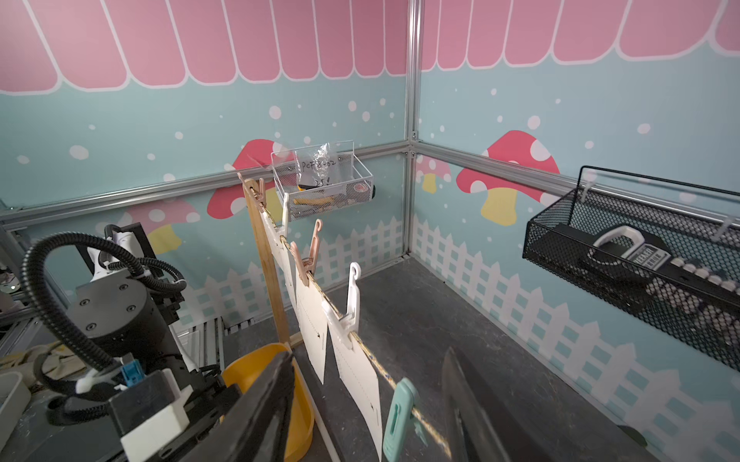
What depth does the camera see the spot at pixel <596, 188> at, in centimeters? I'd say 48.2 centimeters.
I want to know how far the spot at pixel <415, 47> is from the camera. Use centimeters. Around 79.9 centimeters.
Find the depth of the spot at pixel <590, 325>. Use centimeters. Depth: 58.1 centimeters.
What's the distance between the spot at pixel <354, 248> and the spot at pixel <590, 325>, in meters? roughly 0.699 meters
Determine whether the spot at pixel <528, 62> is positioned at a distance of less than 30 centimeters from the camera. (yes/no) no
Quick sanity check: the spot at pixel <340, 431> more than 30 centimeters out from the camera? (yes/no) yes
